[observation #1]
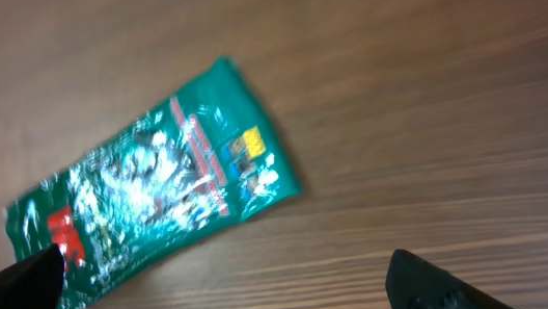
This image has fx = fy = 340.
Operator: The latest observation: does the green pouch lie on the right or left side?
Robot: Left
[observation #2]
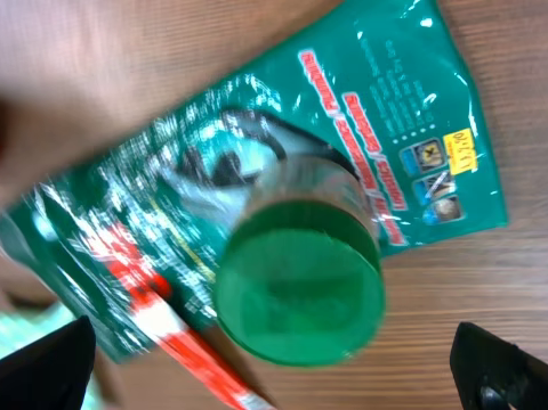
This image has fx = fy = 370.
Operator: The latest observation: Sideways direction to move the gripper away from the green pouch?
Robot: Left
